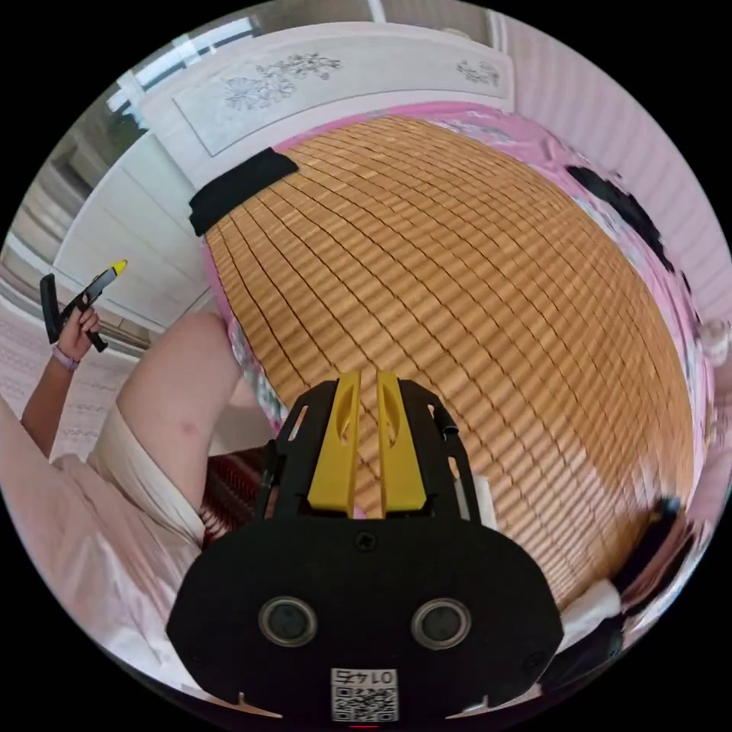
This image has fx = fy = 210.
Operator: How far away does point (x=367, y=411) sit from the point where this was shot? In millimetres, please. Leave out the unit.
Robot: 231
